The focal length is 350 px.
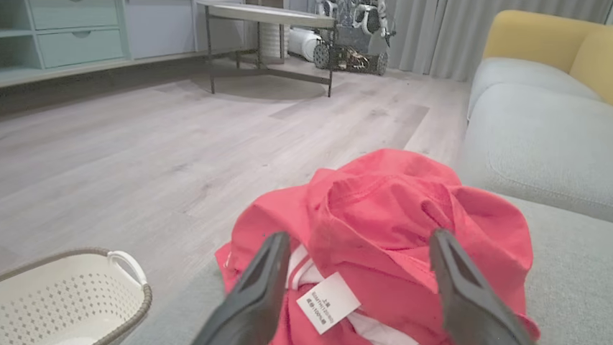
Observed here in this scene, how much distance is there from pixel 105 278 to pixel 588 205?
0.849 metres

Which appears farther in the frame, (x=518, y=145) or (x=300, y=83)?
(x=300, y=83)

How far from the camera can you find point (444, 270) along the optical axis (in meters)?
0.083

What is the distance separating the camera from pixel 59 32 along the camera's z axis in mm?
1678

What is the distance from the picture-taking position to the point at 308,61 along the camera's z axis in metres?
3.481

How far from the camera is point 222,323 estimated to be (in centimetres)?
7.3

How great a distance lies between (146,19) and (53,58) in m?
0.539

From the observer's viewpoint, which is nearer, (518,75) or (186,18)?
(518,75)

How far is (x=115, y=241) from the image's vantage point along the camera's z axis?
911 millimetres

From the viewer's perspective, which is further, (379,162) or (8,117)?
(8,117)

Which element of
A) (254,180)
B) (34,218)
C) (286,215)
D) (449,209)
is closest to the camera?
(449,209)

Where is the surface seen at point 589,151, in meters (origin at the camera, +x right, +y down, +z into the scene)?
(0.592, -0.050, 0.663)

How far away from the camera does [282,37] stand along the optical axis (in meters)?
3.221

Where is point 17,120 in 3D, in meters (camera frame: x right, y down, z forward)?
(-1.183, -0.210, 1.609)

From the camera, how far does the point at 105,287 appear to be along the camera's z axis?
658mm

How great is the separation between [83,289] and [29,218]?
1.497 ft

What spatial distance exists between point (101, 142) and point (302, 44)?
241.3 cm

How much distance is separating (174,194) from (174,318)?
0.900 meters

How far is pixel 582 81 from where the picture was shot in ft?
6.260

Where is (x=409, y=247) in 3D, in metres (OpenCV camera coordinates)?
(0.064, 0.047, 0.211)

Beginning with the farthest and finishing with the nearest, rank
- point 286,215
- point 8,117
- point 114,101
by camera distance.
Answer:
point 114,101
point 8,117
point 286,215

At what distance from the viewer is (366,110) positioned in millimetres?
2138

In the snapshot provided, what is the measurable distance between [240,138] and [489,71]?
1.400m
